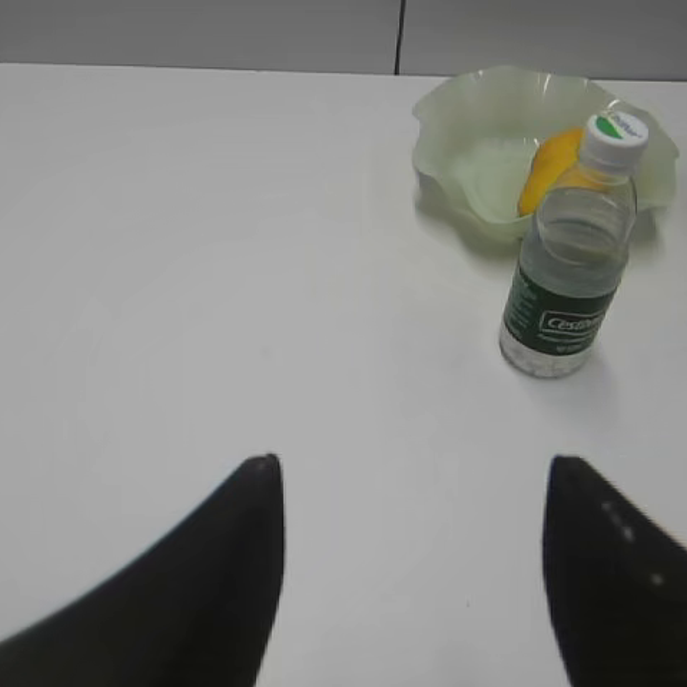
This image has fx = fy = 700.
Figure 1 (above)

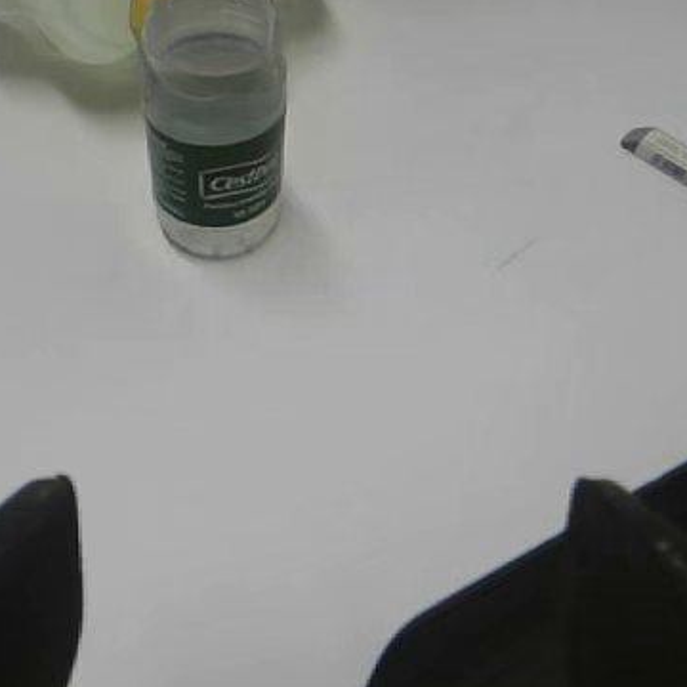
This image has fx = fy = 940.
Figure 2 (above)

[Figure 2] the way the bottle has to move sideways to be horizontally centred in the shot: right.
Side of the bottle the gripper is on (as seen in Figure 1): left
